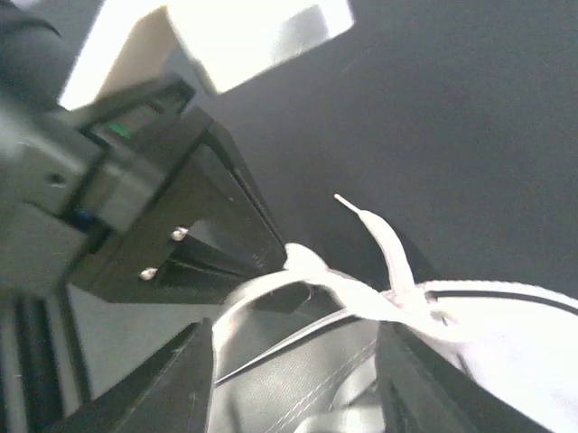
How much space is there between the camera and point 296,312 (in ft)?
0.58

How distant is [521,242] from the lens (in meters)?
0.17

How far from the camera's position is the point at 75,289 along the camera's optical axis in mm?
216

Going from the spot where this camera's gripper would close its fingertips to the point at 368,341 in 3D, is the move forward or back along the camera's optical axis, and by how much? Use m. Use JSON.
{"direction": "forward", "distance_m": 0.053}

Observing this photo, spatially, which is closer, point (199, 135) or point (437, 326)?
point (199, 135)

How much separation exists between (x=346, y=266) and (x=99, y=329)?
145 millimetres

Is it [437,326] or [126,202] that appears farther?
[437,326]

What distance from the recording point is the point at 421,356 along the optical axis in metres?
0.07

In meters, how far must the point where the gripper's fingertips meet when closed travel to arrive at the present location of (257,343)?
0.09

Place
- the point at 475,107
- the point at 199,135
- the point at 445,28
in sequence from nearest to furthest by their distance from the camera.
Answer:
the point at 199,135 → the point at 475,107 → the point at 445,28

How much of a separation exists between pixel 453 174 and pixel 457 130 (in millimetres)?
29

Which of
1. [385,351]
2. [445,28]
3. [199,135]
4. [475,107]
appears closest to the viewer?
[385,351]

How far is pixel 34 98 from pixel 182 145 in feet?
0.12

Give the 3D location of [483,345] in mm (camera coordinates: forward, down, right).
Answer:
(145, 53, 82)

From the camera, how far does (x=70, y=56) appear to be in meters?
0.11

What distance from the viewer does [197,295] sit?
0.14 m

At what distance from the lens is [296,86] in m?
0.24

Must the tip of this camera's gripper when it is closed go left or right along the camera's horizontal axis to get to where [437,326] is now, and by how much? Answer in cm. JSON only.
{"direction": "right", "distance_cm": 6.1}

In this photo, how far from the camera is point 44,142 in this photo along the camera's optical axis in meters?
0.07

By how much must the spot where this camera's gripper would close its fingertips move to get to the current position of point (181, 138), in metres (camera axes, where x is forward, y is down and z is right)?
(0.012, -0.057, -0.035)

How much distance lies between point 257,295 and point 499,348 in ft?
0.33

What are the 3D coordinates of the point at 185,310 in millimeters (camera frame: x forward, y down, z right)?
(193, 51, -55)

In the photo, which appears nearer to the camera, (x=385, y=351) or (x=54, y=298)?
(x=385, y=351)

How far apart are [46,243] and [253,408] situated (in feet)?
0.39

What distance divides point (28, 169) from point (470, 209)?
0.18 m

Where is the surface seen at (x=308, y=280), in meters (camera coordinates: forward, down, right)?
(0.150, 0.027, 0.010)

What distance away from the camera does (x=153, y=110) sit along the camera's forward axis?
0.11 metres
